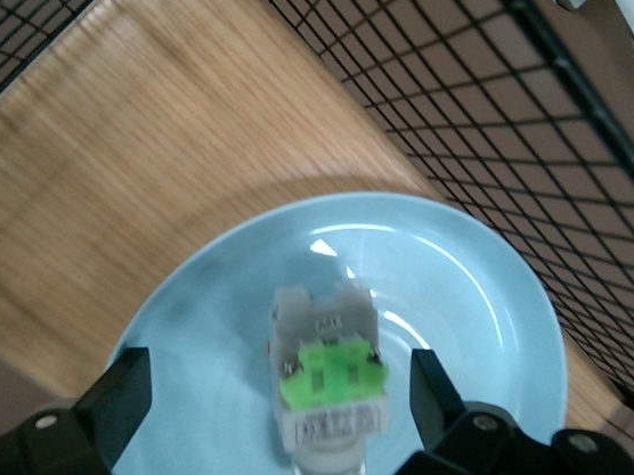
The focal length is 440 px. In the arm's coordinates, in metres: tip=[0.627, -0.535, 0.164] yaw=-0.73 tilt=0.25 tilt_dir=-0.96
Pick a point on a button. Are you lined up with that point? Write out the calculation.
Button: at (327, 384)
Where the gripper would land: (280, 373)
Error right in the picture ≈ 0.012 m
Error up in the picture ≈ 0.006 m (measured parallel to the ground, though from here the point appears below the landing spot)
Picture right, in the arm's axes = (cos(yaw), sin(yaw)) = (cos(-0.73), sin(-0.73)) = (0.745, -0.667)
Picture up, in the arm's axes = (-sin(yaw), cos(yaw)) = (0.667, 0.745)
Move = error right × picture right + error up × picture up = 0.012 × (0.745, -0.667) + 0.006 × (0.667, 0.745) = (0.013, -0.004) m
Goal = tip + move = (0.627, -0.535) + (0.013, -0.004) = (0.640, -0.539) m
Length of the move = √(0.013² + (-0.004)²) = 0.014 m
Lined up (within 0.02 m)? 0.014 < 0.02, so yes
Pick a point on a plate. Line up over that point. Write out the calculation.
Plate: at (476, 304)
Where the gripper would land: (280, 373)
Error right in the picture ≈ 0.084 m
Error up in the picture ≈ 0.016 m
Picture right, in the arm's axes = (cos(yaw), sin(yaw)) = (cos(-0.73), sin(-0.73)) = (0.745, -0.667)
Picture up, in the arm's axes = (-sin(yaw), cos(yaw)) = (0.667, 0.745)
Move = error right × picture right + error up × picture up = 0.084 × (0.745, -0.667) + 0.016 × (0.667, 0.745) = (0.073, -0.044) m
Goal = tip + move = (0.627, -0.535) + (0.073, -0.044) = (0.700, -0.579) m
Length of the move = √(0.073² + (-0.044)²) = 0.085 m
Lined up already (within 0.02 m)? 0.085 ≥ 0.02, so no
